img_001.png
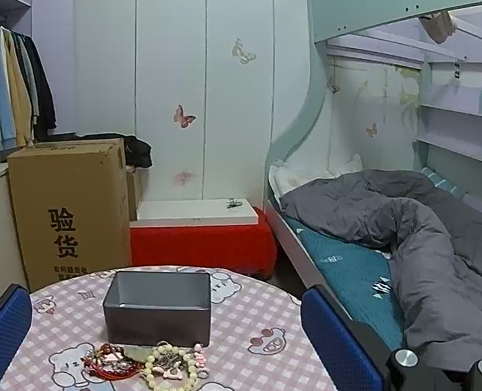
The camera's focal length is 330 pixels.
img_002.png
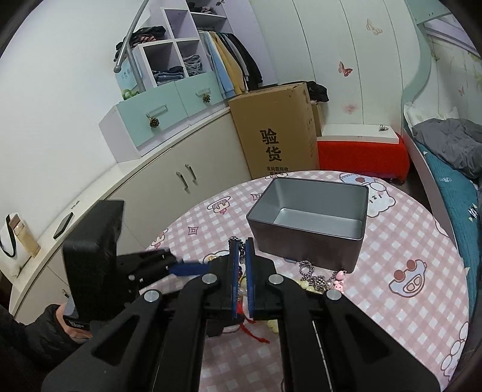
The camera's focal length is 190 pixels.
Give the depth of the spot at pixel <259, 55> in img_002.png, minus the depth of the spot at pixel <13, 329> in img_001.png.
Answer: 1.16 m
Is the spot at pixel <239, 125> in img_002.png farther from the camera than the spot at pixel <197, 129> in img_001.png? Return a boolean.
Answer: False
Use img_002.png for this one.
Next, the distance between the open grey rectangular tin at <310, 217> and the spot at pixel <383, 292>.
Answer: 0.16 m
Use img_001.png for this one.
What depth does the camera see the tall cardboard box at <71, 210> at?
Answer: 1.17 m
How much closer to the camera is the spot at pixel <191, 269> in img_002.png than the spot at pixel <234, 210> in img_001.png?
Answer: 1.65 m
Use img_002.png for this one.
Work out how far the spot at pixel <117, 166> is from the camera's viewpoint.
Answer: 0.89 m
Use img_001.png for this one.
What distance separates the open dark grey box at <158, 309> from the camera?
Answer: 0.40 m
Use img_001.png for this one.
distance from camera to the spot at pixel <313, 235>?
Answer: 1.48 m
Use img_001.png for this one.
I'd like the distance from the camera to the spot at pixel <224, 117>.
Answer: 1.89 m
